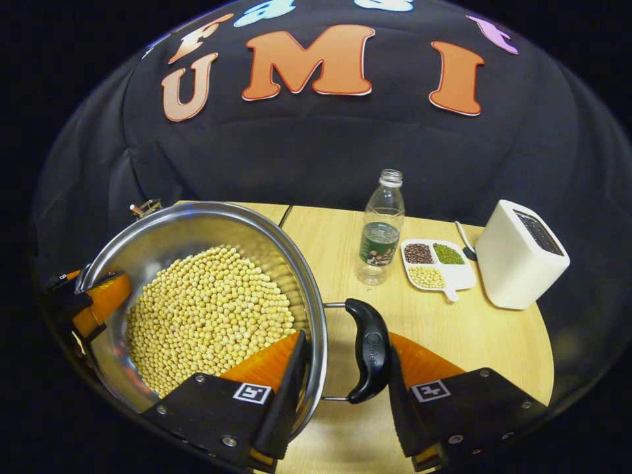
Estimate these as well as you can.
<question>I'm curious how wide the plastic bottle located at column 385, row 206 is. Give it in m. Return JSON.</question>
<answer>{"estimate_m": 0.045}</answer>
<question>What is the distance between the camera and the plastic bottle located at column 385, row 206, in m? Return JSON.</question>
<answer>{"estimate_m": 0.225}</answer>
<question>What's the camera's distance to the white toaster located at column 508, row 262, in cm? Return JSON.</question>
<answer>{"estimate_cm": 25.5}</answer>
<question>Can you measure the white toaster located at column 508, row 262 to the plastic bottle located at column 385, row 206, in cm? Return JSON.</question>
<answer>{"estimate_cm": 24.0}</answer>
